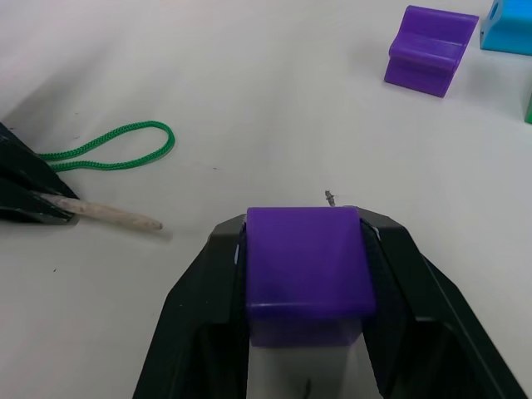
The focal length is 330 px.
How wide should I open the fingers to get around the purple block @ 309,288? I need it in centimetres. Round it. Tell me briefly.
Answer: Width-wise, the purple block @ 309,288 comes in at 3 centimeters.
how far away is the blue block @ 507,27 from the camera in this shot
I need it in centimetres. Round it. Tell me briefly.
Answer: The distance between the lens and the blue block @ 507,27 is 18 centimeters.
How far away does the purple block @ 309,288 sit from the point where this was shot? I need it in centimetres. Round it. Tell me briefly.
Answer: In this image, the depth of the purple block @ 309,288 is roughly 7 centimeters.
